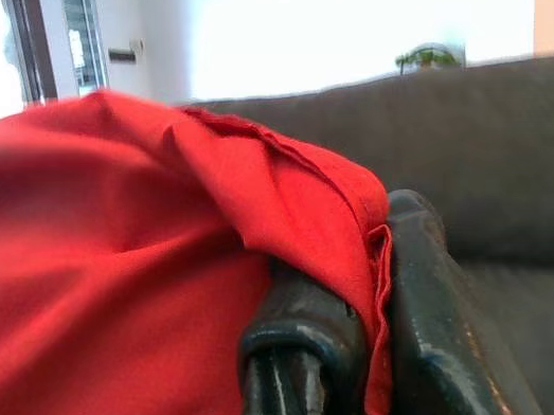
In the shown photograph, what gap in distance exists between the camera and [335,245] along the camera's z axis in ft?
0.21

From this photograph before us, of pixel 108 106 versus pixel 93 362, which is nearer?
pixel 93 362

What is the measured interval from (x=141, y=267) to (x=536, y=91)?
1.421 feet

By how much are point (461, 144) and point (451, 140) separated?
1.0 centimetres

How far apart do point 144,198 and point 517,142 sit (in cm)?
40.5

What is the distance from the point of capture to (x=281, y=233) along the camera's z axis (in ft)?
0.21

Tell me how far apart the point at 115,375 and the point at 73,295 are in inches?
0.73

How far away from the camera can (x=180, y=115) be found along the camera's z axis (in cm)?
9.9

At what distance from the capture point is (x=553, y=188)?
1.319ft

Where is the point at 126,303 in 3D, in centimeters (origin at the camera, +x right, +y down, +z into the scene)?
(-3.1, 2.0, 9.0)

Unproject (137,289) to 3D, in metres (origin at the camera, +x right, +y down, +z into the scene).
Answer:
(-0.030, 0.017, 0.091)

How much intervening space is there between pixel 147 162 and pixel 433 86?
0.40 m

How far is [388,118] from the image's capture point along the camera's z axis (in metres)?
0.45

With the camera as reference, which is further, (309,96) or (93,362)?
(309,96)

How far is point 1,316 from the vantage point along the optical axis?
9.5 cm

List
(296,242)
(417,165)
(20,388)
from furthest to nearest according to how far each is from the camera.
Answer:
(417,165) > (20,388) > (296,242)

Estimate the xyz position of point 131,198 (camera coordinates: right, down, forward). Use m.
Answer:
(-0.036, -0.002, 0.104)

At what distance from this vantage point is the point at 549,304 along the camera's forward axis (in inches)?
15.92

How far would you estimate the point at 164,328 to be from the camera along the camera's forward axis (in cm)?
8.9

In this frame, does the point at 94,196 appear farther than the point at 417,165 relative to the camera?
No

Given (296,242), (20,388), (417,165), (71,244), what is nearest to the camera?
(296,242)

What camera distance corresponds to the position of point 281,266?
67 mm

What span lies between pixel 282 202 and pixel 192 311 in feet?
0.12
